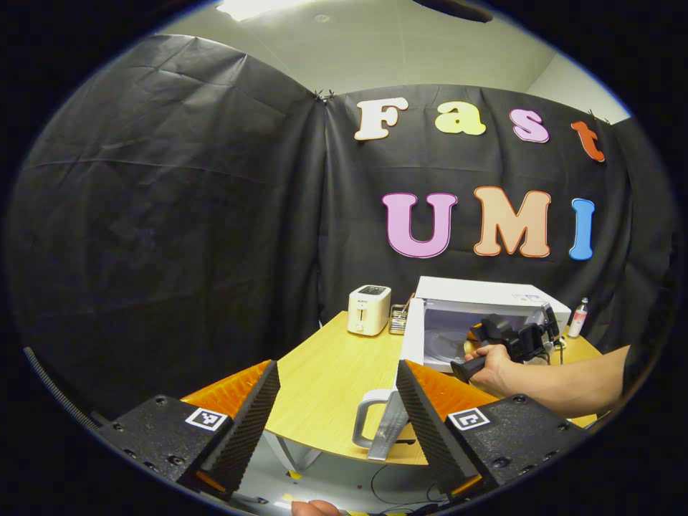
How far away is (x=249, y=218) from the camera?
0.735 meters

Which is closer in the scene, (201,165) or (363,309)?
(201,165)

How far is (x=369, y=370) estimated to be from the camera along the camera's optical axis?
545 mm

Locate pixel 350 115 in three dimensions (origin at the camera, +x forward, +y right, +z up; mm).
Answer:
(1002, 37, 866)

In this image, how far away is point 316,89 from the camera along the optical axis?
1.022 meters

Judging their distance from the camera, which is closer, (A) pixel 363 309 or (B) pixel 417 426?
(B) pixel 417 426

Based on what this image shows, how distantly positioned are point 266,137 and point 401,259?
0.799 m

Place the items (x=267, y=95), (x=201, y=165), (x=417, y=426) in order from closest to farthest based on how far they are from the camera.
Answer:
(x=417, y=426), (x=201, y=165), (x=267, y=95)

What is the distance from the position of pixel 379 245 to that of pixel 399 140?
569mm

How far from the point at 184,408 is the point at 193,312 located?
2.065 feet

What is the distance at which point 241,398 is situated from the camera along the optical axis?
3.45 inches

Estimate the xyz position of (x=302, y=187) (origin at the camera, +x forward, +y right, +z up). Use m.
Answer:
(0.956, -0.180, 0.354)

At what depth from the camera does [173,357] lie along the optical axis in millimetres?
468

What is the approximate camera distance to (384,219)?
0.964m

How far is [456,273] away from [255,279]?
78.6 centimetres

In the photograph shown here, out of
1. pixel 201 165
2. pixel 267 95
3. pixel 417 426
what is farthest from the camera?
pixel 267 95

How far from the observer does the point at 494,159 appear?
2.390ft

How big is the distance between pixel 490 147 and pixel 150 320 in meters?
1.396

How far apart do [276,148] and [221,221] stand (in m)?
0.423

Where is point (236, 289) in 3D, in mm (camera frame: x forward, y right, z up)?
(698, -357, -117)

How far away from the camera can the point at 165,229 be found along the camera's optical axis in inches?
18.68

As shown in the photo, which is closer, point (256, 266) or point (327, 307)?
point (256, 266)

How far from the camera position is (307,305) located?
3.344ft
